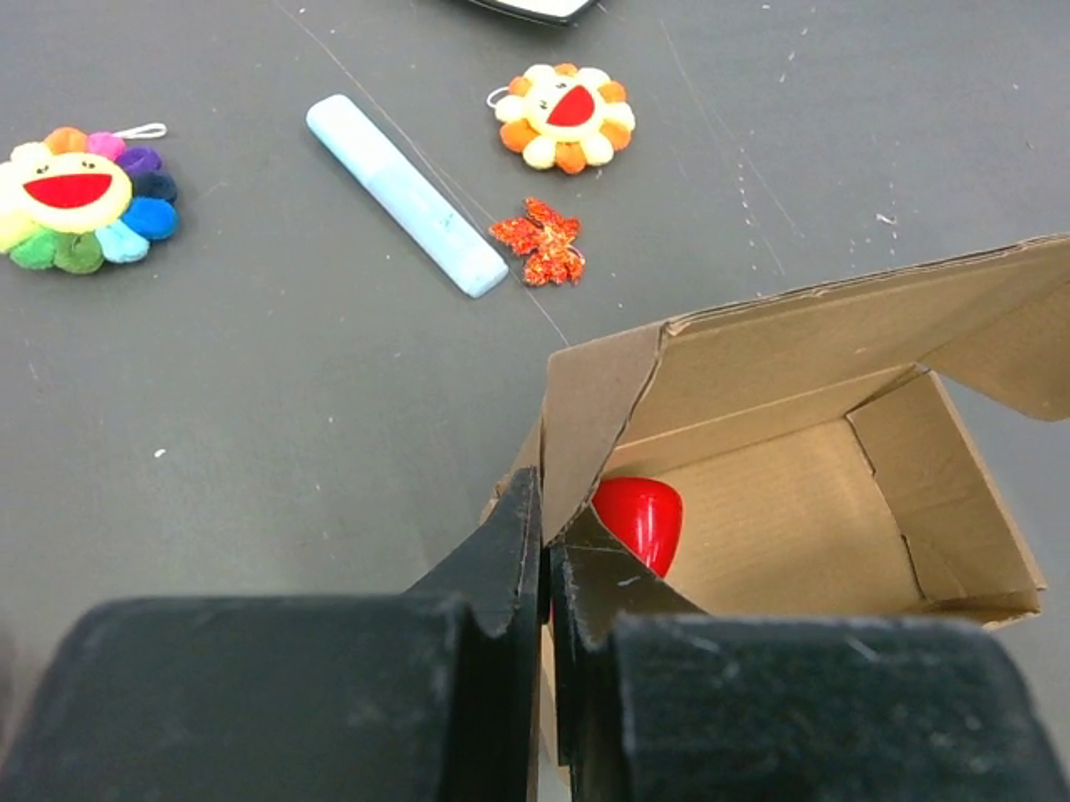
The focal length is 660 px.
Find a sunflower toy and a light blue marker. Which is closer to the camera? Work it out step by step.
Sunflower toy: at (87, 201), depth ~ 25.8 cm
Light blue marker: at (465, 258), depth ~ 28.5 cm
Depths: 25.8 < 28.5
Answer: sunflower toy
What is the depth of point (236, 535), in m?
0.239
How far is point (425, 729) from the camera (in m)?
0.032
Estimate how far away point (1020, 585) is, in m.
0.235
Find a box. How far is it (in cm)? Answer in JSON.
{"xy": [823, 517], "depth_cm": 27.9}
